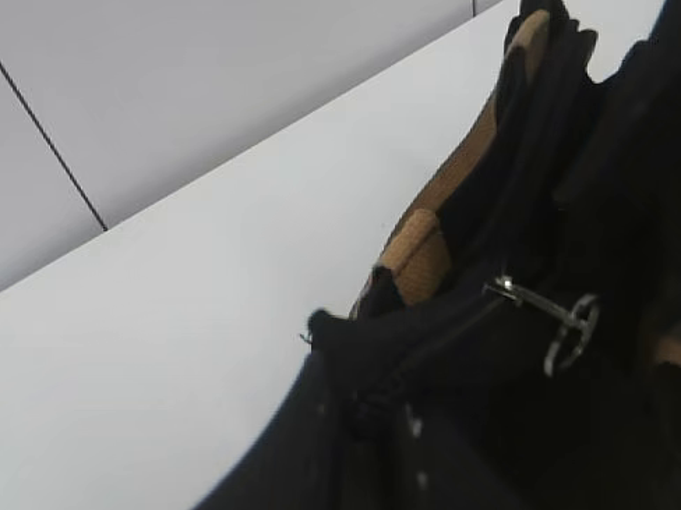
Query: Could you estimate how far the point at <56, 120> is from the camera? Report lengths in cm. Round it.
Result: 43
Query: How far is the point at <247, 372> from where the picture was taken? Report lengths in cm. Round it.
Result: 40
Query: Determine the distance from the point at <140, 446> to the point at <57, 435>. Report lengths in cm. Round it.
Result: 5
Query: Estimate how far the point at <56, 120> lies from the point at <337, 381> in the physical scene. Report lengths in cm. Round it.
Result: 39
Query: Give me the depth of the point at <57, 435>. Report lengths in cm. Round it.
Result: 40
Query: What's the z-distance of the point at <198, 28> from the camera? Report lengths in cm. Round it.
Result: 45
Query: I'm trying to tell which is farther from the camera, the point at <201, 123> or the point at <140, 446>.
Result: point at <201, 123>
